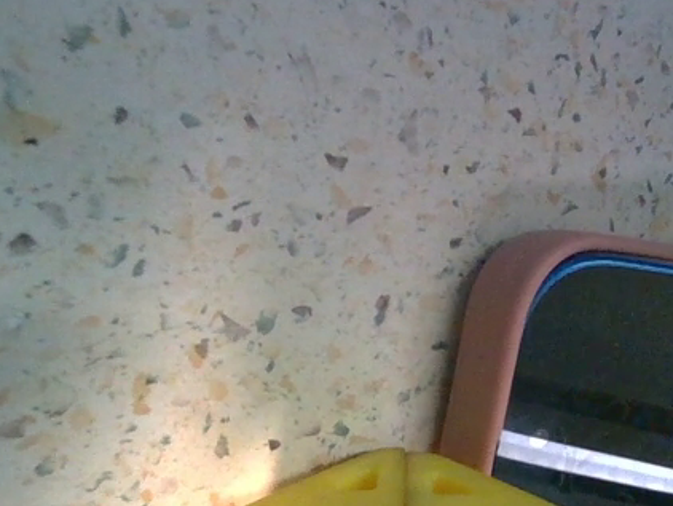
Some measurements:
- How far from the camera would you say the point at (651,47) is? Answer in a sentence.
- From where the picture was taken, the point at (651,47) is about 4.1 inches away.
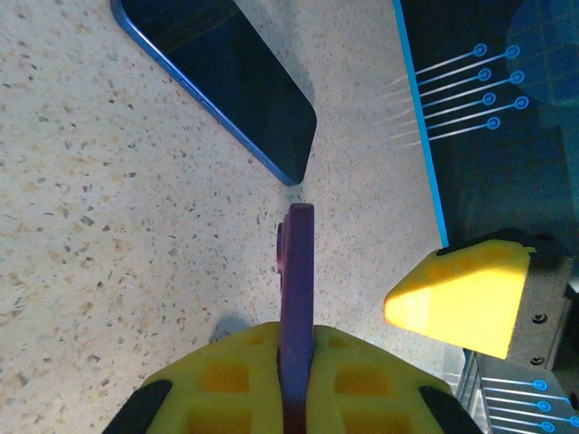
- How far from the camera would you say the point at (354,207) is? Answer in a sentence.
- From where the picture was taken, the point at (354,207) is about 12.5 inches away.
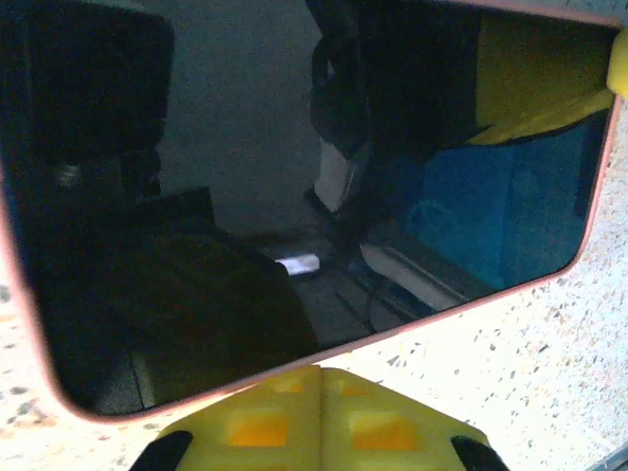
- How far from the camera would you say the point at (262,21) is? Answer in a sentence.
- From where the picture was taken, the point at (262,21) is about 2.8 inches away.
